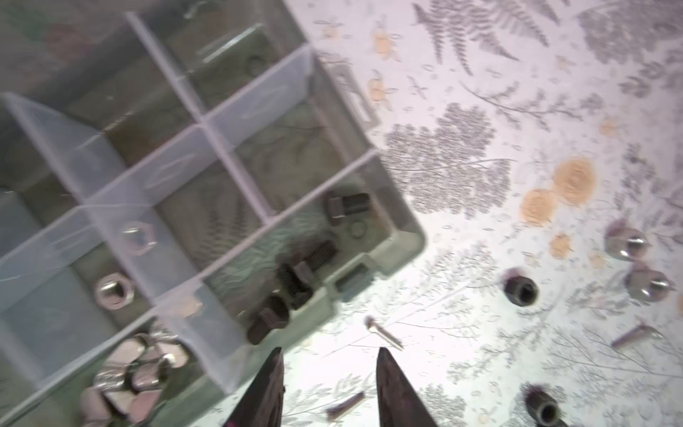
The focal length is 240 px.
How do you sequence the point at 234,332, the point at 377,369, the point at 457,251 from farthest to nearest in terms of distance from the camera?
the point at 457,251 > the point at 234,332 > the point at 377,369

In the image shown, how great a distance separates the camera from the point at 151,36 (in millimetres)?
128

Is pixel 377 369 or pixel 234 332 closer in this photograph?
pixel 377 369

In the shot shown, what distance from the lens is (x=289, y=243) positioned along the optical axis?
0.187 meters

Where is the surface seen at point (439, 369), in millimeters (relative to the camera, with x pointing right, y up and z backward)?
(89, -116, -201)

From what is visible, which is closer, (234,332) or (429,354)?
(234,332)

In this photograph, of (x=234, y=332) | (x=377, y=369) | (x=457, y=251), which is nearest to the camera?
(x=377, y=369)

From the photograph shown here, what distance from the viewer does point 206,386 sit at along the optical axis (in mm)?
185

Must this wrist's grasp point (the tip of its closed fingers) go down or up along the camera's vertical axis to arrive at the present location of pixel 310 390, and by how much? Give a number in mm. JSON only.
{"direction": "down", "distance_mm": 77}

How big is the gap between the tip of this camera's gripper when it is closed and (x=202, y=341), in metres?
0.093

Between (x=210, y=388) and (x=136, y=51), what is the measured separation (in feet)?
0.712

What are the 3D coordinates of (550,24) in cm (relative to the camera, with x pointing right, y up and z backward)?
(17.9, 15.3, -19.8)

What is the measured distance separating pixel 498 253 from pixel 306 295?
163 millimetres

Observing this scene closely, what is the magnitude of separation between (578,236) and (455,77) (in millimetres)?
166

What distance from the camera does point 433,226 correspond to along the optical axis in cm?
19.6

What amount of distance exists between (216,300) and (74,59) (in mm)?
193

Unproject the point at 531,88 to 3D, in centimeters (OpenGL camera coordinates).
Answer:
(16.4, 10.4, -19.9)

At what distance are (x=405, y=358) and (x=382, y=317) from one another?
1.49 inches

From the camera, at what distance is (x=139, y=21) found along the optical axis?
0.127 metres

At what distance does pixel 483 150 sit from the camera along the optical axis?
7.77 inches

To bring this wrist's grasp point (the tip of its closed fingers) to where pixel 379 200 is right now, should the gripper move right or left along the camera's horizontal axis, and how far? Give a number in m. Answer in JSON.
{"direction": "right", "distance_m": 0.037}

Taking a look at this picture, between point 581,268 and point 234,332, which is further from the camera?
point 581,268

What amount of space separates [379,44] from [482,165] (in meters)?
0.123

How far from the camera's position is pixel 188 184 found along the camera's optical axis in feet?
0.592

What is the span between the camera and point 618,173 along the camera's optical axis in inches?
8.15

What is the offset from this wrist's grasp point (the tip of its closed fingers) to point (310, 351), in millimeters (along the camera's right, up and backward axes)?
(-19, -47, -97)

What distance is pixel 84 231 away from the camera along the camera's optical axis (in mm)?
147
